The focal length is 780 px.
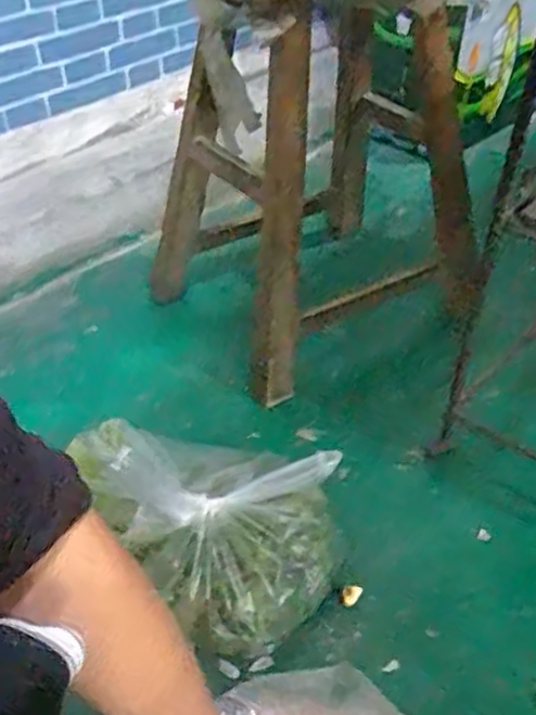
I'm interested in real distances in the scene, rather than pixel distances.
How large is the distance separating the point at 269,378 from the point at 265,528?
0.35m

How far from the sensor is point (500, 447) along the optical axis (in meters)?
0.86

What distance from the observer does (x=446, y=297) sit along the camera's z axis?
1003 mm

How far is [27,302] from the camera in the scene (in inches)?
43.76

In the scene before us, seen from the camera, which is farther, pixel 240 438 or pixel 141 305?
pixel 141 305

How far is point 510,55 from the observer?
1.43 meters

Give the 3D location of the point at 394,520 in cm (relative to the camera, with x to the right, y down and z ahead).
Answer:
(13.2, 17.0, 80.0)

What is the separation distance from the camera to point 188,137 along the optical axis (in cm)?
98.0

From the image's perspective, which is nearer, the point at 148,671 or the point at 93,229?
the point at 148,671

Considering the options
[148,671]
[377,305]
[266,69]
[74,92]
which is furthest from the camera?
[74,92]

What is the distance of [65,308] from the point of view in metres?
1.10

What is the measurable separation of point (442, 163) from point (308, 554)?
0.61m

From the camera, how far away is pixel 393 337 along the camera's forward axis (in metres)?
1.01

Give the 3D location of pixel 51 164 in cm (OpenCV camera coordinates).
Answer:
(-33.2, -29.3, 122.4)

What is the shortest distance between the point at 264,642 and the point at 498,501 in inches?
12.34

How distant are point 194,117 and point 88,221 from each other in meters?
0.35

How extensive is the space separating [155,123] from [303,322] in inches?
21.46

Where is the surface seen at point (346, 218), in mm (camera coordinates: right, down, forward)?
(119, -208, 1217)

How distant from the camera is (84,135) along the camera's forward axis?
1.28m

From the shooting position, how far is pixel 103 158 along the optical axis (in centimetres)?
125.0

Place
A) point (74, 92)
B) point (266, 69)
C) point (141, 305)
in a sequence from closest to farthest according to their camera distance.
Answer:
point (266, 69)
point (141, 305)
point (74, 92)

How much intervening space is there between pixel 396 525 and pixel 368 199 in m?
0.58

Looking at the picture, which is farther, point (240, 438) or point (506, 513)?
point (240, 438)
